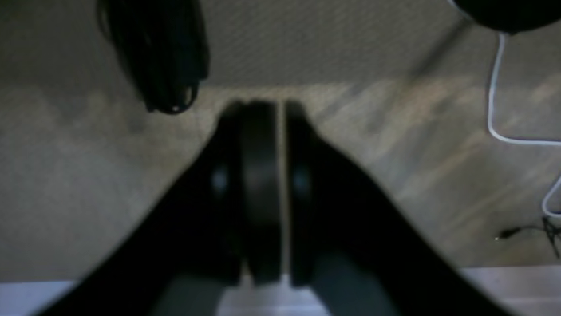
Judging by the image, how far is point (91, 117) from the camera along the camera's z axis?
2.230 feet

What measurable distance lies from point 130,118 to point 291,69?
10.41 inches

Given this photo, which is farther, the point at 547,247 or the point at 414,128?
the point at 547,247

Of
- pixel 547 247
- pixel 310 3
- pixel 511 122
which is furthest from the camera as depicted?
pixel 547 247

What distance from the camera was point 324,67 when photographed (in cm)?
65.1

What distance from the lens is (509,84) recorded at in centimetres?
71.1

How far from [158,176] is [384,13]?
1.532 ft

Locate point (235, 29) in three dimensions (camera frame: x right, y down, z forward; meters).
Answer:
(-0.061, -0.174, 0.596)

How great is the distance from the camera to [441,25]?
0.62 meters

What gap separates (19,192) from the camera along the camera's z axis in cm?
78.6

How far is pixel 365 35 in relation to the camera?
620 mm

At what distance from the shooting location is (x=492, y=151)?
813mm

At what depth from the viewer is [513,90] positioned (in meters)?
0.72

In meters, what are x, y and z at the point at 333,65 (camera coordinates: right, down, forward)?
(0.079, -0.136, 0.650)

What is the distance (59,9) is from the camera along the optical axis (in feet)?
1.82

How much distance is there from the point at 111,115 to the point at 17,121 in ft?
0.47

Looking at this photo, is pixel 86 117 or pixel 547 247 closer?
pixel 86 117

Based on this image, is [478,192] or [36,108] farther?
[478,192]

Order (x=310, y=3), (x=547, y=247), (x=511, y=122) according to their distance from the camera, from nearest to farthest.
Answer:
(x=310, y=3) → (x=511, y=122) → (x=547, y=247)

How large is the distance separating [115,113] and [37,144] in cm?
14.8

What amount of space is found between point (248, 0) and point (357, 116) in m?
0.27

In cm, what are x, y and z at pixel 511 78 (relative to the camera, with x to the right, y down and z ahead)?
(37.0, -12.7, 70.3)

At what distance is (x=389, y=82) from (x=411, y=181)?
9.90 inches
